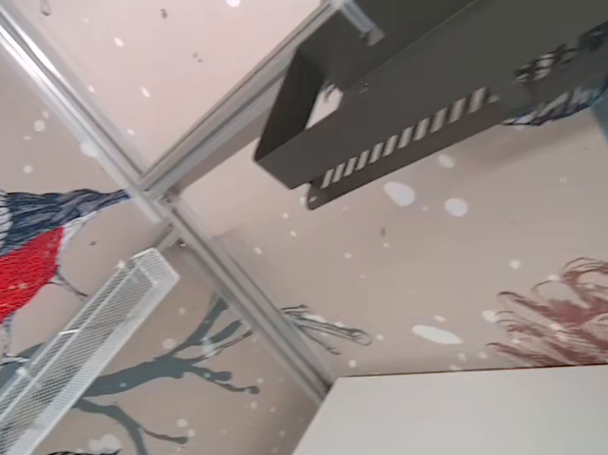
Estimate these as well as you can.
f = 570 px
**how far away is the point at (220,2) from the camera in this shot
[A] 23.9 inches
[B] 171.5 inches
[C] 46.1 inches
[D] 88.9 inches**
A

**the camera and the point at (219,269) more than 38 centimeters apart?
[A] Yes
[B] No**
A

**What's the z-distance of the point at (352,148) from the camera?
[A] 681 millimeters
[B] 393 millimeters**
B

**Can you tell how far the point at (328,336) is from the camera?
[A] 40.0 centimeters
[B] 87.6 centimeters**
B

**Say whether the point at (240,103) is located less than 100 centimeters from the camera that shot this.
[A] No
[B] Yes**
B

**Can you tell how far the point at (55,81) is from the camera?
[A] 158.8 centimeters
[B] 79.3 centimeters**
B

